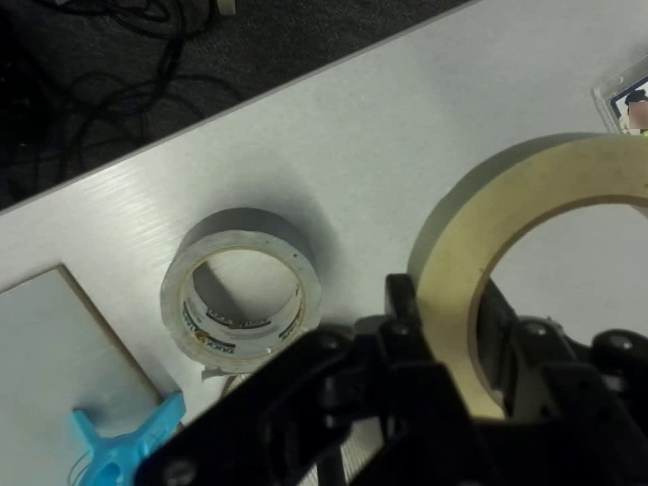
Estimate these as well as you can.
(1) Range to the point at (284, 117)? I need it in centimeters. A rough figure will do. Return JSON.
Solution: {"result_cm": 33}
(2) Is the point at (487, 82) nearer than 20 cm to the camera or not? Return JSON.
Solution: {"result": false}
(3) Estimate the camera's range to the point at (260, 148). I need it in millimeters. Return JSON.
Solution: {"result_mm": 338}
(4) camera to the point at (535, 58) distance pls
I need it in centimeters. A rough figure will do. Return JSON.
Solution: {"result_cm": 33}
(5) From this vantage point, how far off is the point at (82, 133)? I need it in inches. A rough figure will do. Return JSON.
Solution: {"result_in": 41}
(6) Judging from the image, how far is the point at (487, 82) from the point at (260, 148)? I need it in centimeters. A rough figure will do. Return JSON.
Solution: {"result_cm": 16}
